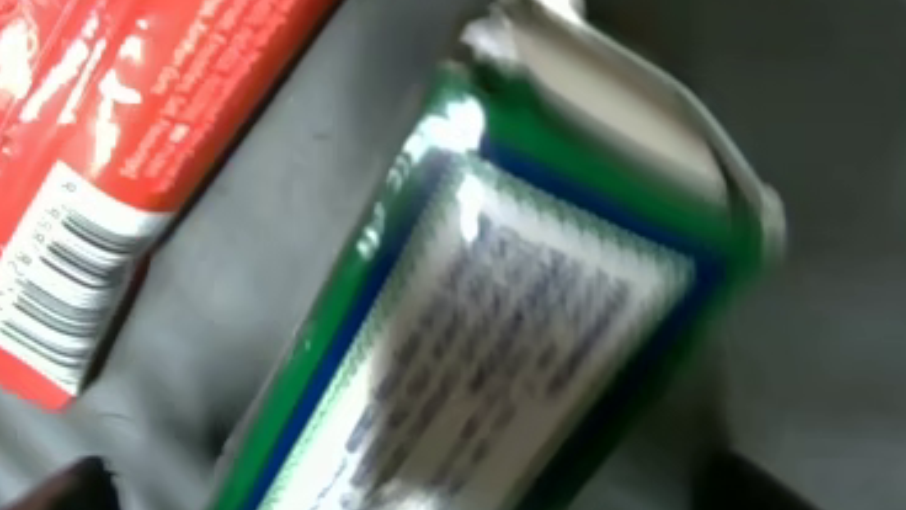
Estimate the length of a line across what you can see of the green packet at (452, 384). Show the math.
Physical size ≈ 2.7 cm
Opposite edges: (329, 283), (576, 486)
Size in the image = √((576 − 329)² + (486 − 283)²) = 320 px
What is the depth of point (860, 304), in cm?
8.5
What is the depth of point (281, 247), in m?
0.094
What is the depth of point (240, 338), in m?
0.100
